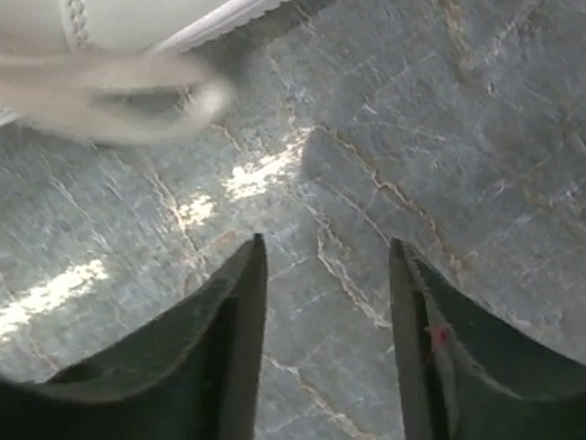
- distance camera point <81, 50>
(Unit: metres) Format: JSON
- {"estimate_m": 0.128}
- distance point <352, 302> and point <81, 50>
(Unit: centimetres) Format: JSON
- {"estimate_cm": 11.0}
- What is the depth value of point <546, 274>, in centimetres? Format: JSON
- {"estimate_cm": 17.7}
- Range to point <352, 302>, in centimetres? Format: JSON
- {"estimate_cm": 19.4}
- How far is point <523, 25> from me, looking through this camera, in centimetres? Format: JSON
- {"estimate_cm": 15.2}
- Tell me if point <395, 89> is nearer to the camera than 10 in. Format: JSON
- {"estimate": true}
